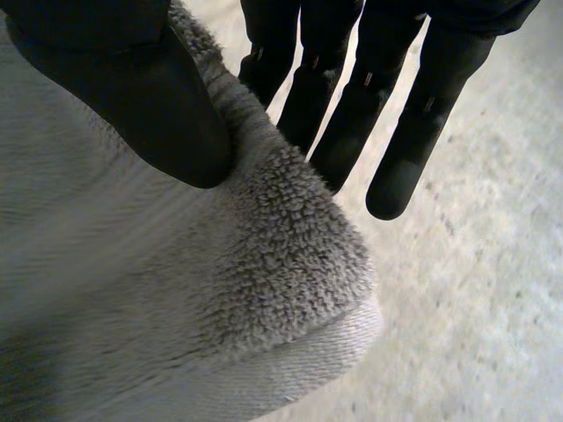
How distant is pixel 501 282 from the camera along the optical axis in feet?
1.204

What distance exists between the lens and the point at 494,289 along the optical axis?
36.3 centimetres

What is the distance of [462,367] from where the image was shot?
1.101 feet

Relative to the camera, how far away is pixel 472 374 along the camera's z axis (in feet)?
1.099

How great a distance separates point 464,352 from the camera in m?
0.340

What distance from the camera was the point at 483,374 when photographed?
0.337 meters
